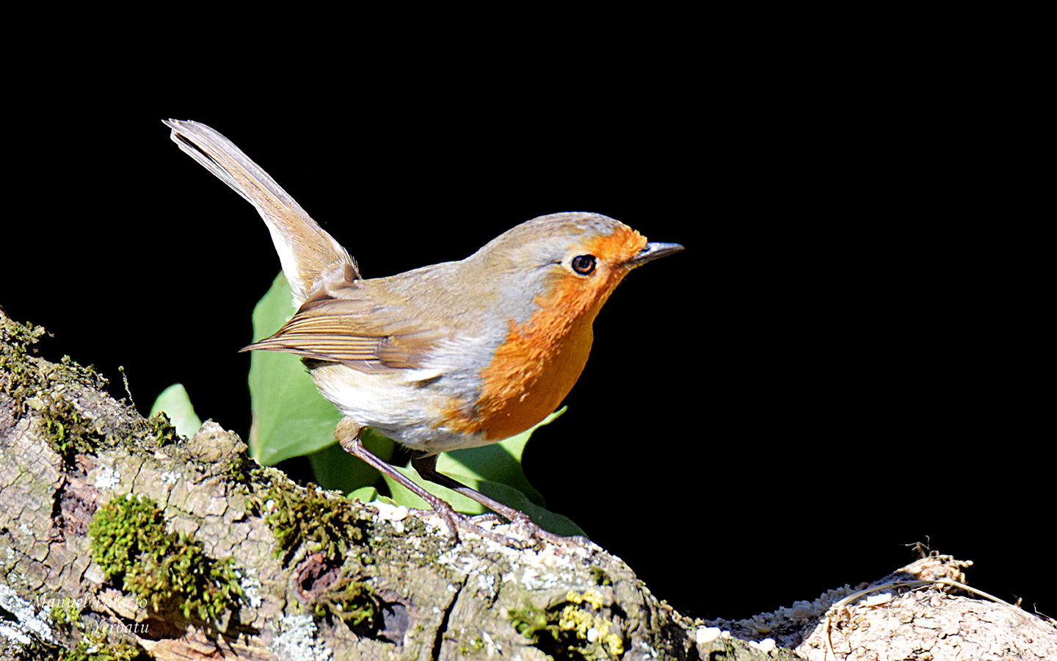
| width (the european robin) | 6 cm |
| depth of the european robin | 25 cm |
